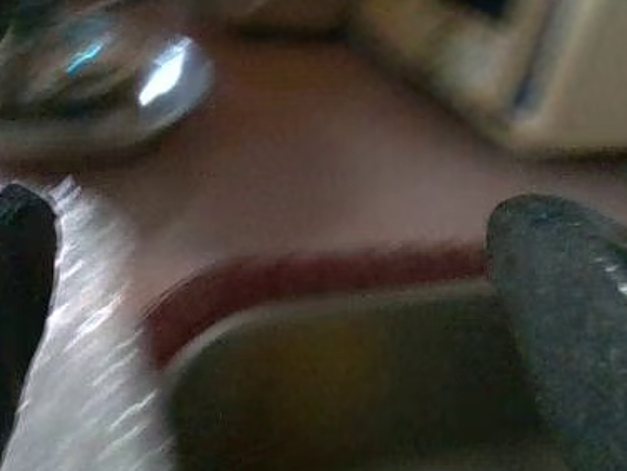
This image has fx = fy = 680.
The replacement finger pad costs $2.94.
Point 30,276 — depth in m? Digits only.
0.086
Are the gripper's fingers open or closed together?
They are open, with a gap between them.
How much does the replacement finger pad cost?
$2.94
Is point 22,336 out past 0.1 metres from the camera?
Nope
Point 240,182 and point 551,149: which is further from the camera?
point 551,149
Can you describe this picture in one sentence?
A blurry close-up shows two dark gripper fingers over a brownish surface, with a dark round-cornered item edged in deep red, a whitish streaked material on the left, a shiny clear-looking object at the top left and a cream-coloured object at the top right.
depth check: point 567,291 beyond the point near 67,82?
Nope
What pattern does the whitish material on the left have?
It has slanted, streaky lines across it.
